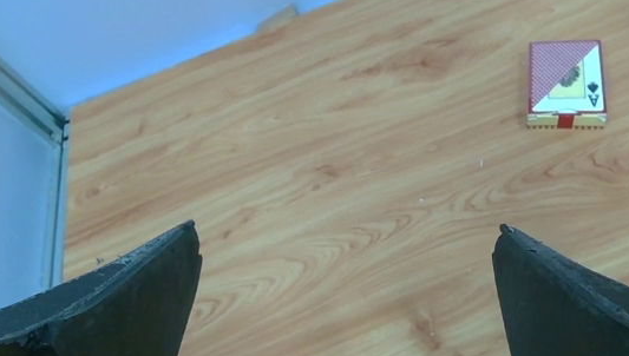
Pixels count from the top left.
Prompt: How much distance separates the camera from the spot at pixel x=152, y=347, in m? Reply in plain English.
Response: The spot at pixel x=152, y=347 is at a depth of 0.116 metres.

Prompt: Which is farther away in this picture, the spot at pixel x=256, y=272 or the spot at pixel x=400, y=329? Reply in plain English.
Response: Between the spot at pixel x=256, y=272 and the spot at pixel x=400, y=329, the greater distance from the camera belongs to the spot at pixel x=256, y=272.

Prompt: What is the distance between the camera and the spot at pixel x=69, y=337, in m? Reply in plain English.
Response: The range from the camera to the spot at pixel x=69, y=337 is 0.082 metres.

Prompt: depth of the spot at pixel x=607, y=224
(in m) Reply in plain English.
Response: Seen from the camera, the spot at pixel x=607, y=224 lies at a depth of 0.391 metres.

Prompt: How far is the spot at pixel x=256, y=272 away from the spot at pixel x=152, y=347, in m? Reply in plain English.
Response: The spot at pixel x=256, y=272 and the spot at pixel x=152, y=347 sit about 0.354 metres from each other.

